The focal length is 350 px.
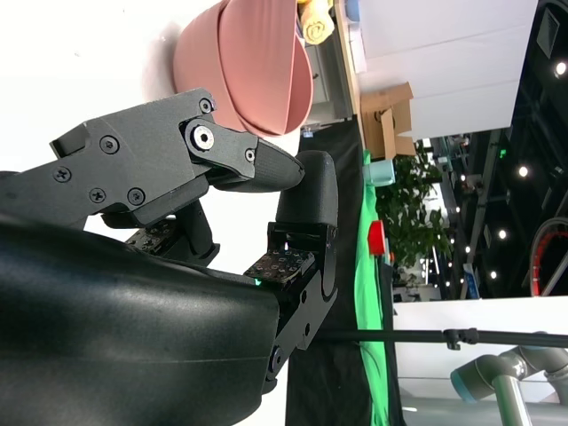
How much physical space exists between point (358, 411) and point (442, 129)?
211.9 cm

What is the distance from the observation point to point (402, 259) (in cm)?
408.1

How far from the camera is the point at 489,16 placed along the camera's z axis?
183.8 cm

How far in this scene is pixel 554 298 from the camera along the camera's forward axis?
1.894 metres

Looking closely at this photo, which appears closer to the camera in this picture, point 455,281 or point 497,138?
point 497,138

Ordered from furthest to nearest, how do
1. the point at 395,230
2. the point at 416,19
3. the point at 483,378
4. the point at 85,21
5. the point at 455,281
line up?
the point at 455,281, the point at 395,230, the point at 416,19, the point at 483,378, the point at 85,21

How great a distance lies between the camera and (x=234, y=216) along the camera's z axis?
40.6 centimetres

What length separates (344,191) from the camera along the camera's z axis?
103.9cm

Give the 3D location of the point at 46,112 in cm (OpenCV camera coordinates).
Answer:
(-12.6, -5.4, 18.2)

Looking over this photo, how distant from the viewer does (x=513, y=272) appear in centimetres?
481.7

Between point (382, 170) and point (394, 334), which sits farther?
point (382, 170)

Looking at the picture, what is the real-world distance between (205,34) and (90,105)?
0.105m

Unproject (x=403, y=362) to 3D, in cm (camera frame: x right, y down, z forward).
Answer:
(67.0, 84.5, 198.9)

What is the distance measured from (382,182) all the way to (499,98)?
1.589 meters

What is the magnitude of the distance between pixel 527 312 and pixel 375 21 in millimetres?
1806

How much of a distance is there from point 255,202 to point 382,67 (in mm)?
1935

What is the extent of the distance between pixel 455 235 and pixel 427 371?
3629mm

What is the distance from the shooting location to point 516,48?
6.347 feet

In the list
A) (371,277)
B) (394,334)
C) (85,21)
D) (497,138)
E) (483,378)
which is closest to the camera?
(85,21)

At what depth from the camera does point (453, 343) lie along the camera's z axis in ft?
2.370

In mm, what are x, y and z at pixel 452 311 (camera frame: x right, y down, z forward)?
(965, 565, 2021)

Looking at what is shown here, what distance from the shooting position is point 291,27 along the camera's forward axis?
9.40 inches

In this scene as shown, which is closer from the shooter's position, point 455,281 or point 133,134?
point 133,134
